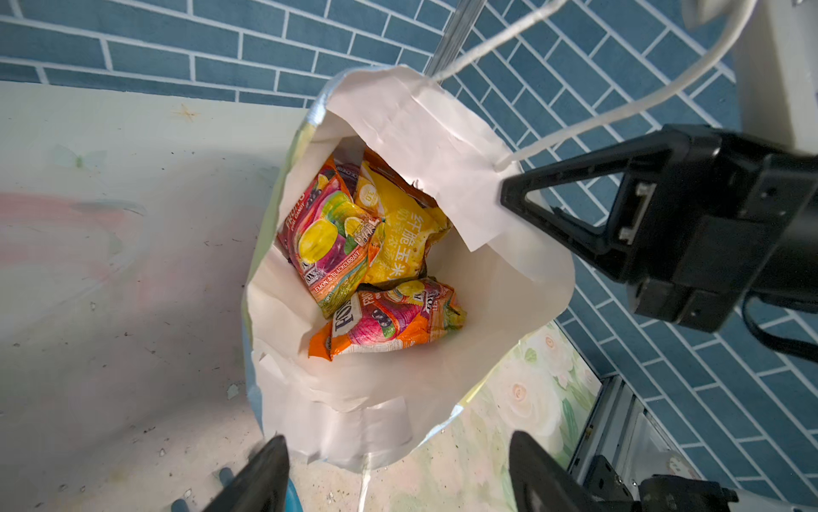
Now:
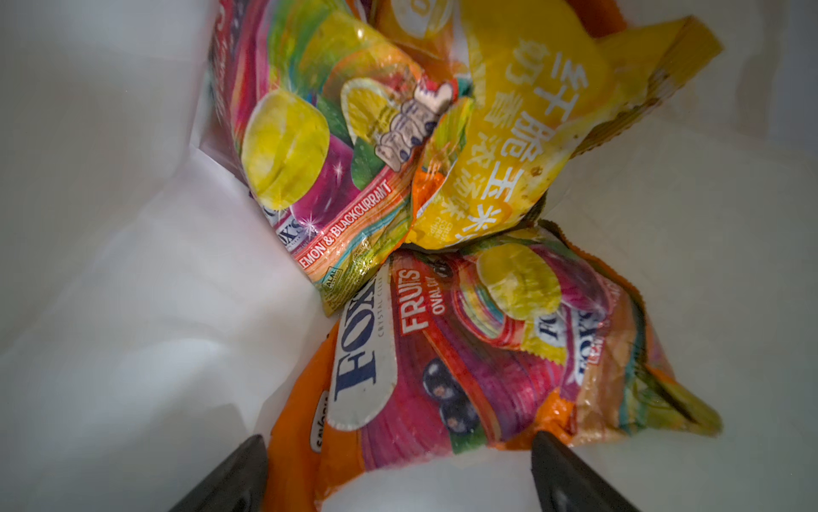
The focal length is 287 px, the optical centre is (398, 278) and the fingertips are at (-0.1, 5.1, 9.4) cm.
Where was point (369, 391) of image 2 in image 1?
[350, 323]
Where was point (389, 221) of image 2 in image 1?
[358, 268]
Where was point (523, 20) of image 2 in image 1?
[400, 202]
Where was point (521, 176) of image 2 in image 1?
[410, 251]
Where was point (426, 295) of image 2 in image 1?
[373, 294]
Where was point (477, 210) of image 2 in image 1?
[394, 265]
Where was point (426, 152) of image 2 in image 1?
[372, 238]
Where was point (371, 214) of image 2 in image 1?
[350, 266]
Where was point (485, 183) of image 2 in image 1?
[396, 253]
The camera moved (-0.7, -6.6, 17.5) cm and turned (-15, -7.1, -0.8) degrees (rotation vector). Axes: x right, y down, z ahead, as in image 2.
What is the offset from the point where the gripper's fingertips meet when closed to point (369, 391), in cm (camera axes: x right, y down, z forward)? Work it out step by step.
Match in image 1: (350, 323)
Lens distortion: small
Corrected for the turn = (350, 323) rotated by (15, 7.1, 0.8) degrees = (386, 247)
Shift in y = 247 - 391 = -144 px
Pixels from centre = 247 - 278 = -31 px
Depth = (focal length * move down - pixels from centre * move ahead) / shift = (287 * (-6.6) - (-31) * 17.5) / (-144) = (-1894.2 - (-542.5)) / (-144) = -1351.7 / (-144) = 9.4 cm
Right of the camera ≈ -0.9 cm
Down from the camera ≈ 3.4 cm
Offset = (right, down, depth) - fingertips = (-0.9, 3.4, 9.4) - (-0.1, 5.1, 9.4) = (-0.8, -1.7, 0.0) cm
Between the fingers? maybe
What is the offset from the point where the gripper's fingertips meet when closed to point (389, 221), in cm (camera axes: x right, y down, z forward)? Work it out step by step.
Match in image 1: (358, 268)
Lens distortion: small, but non-square pixels can throw off triangulation
Depth by eye ≈ 12.5 cm
Right of the camera ≈ -0.4 cm
Down from the camera ≈ -2.3 cm
Offset = (right, down, depth) - fingertips = (-0.4, -2.3, 12.5) - (-0.1, 5.1, 9.4) = (-0.3, -7.4, 3.1) cm
Between the fingers? no
